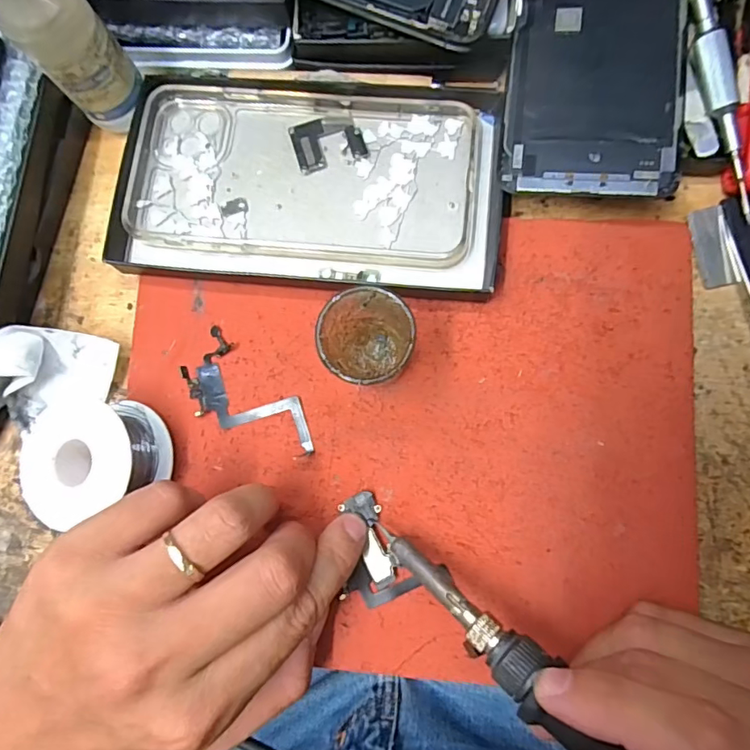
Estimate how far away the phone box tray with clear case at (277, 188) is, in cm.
24.0
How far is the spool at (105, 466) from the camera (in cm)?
22.4
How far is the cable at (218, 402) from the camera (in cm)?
23.6
